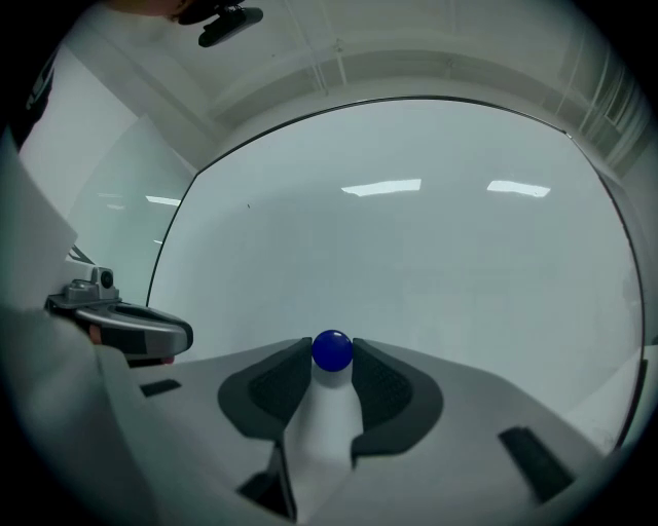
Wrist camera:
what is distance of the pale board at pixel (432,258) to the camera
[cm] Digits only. 12.7
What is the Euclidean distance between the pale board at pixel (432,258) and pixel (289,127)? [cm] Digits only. 40.7
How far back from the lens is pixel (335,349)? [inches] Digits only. 4.0
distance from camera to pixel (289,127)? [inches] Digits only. 11.6
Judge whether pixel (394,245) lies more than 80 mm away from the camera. Yep
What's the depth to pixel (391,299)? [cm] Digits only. 12.7
